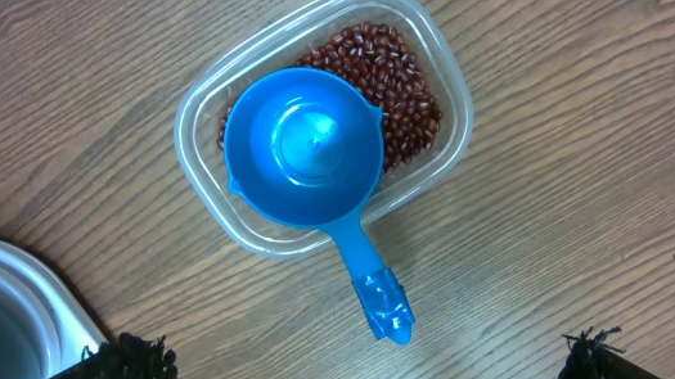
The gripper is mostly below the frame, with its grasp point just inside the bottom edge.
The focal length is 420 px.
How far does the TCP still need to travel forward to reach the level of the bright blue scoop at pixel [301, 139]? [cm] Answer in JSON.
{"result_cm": 19.0}
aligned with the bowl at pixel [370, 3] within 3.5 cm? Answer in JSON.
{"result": false}
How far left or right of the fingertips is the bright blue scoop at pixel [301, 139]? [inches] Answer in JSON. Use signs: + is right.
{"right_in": -1.7}
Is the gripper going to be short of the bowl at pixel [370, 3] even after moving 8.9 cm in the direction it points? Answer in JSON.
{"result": true}
